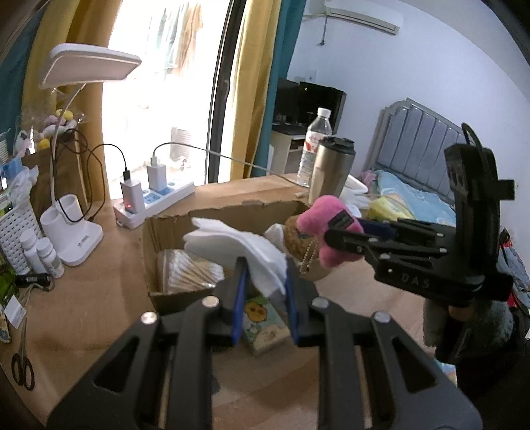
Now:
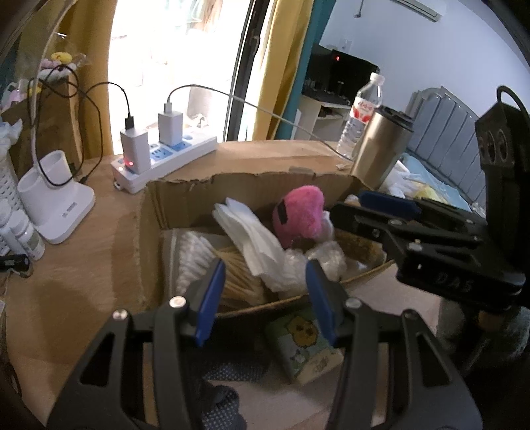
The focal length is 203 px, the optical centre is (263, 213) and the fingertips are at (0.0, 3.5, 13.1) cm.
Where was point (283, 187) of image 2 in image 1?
[238, 214]
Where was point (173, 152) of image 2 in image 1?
[160, 196]
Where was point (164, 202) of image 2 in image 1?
[157, 232]
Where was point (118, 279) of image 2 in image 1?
[126, 287]
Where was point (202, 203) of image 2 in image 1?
[182, 231]
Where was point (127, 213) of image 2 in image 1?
[129, 242]
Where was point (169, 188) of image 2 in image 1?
[160, 222]
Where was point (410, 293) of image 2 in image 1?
[360, 284]
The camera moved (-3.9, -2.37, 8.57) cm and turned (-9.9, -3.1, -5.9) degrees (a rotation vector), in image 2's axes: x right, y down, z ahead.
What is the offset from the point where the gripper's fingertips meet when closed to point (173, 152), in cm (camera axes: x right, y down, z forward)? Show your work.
In image 1: (160, 196)
Lens distortion: too large to triangulate
Estimated depth ~ 28.6 cm
Right of the camera ~ -14.2 cm
Down from the camera ~ -9.6 cm
From the fingertips = (right, down, depth) - fingertips = (-14.2, -9.6, 28.6) - (0.0, 3.5, 13.1) = (-14.2, -13.1, 15.5) cm
Between the fingers? no
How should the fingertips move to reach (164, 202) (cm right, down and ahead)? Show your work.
In image 1: (157, 232)
Lens distortion: too large to triangulate
Estimated depth ~ 18.3 cm
Right of the camera ~ -9.8 cm
Down from the camera ~ -1.1 cm
From the fingertips = (right, down, depth) - fingertips = (-9.8, -1.1, 18.3) - (0.0, 3.5, 13.1) = (-9.8, -4.6, 5.2) cm
Between the fingers? no
